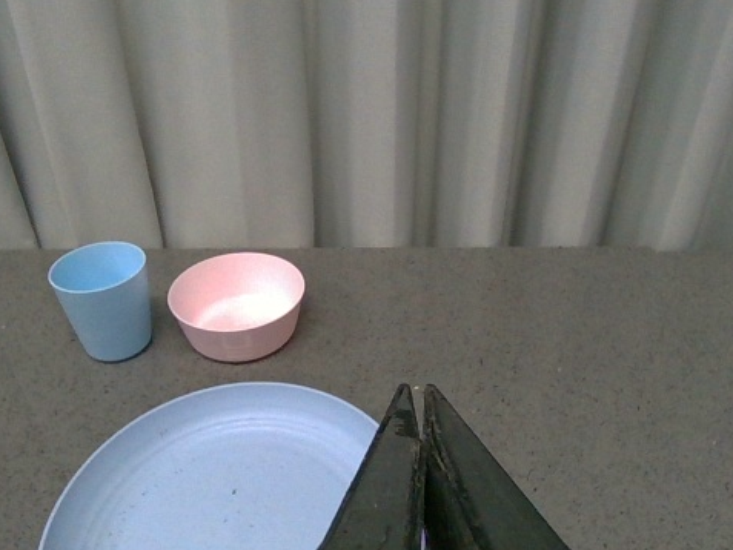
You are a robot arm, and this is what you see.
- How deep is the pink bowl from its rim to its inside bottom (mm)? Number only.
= 43
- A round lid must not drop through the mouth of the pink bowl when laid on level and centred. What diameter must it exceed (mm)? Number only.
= 111
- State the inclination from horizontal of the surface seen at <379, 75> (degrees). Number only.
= 89
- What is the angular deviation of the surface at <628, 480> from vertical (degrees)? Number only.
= 90
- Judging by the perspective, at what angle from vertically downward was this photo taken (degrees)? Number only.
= 57
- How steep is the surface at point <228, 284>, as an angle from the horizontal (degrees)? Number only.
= 63
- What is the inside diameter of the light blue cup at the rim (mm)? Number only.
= 71
